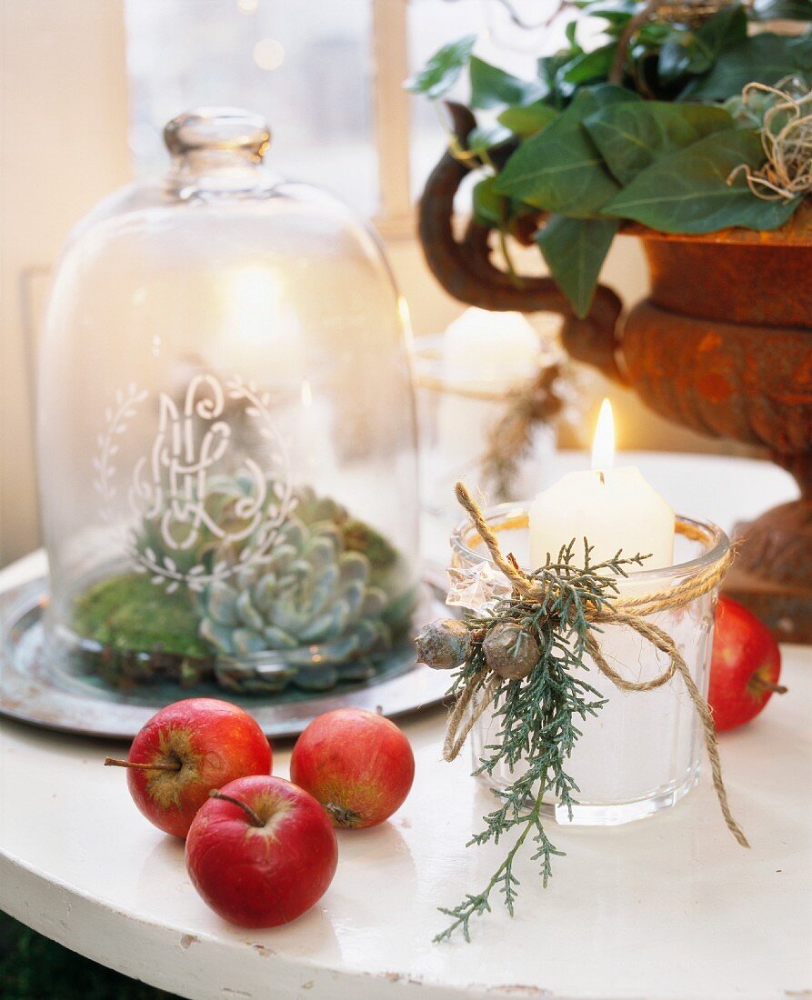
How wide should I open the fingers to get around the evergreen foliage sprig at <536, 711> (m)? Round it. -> 0.05 m.
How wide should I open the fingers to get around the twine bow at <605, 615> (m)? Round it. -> 0.12 m.
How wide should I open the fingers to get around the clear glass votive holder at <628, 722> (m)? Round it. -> 0.09 m.
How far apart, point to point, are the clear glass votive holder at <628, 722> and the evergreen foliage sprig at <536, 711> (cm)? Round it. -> 7 cm.
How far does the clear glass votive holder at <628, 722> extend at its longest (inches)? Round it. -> 5 in.
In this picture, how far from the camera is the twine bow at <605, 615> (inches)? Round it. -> 26 in.
